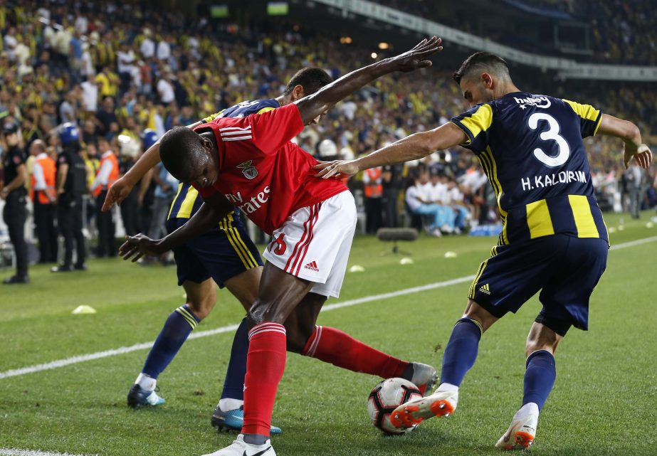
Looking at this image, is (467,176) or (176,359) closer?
(176,359)

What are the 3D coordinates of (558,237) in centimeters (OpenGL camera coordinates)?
(106, -5, -753)

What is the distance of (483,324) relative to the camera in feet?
26.1

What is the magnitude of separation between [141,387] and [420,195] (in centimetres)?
3315

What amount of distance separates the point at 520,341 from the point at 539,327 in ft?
16.5

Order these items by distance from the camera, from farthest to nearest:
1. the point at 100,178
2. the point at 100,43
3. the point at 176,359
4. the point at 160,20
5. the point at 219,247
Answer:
the point at 160,20, the point at 100,43, the point at 100,178, the point at 176,359, the point at 219,247

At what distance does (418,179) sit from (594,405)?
35.3 meters

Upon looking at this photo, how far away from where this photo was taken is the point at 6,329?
1492 centimetres

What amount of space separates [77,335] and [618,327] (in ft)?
15.4

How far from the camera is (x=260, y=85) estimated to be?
55531mm

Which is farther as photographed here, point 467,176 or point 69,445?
point 467,176

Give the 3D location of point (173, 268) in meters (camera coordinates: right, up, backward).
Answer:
(-2.52, -0.66, -26.41)

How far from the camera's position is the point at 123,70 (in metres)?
43.0

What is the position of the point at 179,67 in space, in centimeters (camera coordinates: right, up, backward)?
(-449, 483, -4891)

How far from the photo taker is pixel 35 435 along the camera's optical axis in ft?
26.1

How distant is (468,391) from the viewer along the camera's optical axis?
32.2 ft

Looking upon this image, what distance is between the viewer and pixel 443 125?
24.3ft

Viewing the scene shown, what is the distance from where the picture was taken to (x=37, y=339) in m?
13.8

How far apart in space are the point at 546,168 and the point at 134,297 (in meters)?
12.8

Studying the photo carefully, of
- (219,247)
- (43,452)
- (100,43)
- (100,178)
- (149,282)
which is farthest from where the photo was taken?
(100,43)

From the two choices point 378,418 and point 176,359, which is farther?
point 176,359

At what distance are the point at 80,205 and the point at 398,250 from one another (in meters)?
8.26

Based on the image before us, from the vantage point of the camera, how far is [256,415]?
6.80 meters
